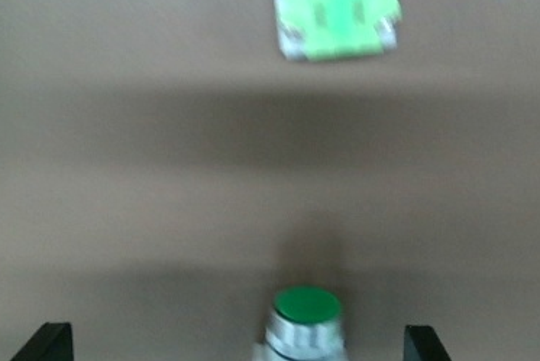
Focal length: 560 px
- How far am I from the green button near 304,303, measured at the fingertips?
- 5.2cm.
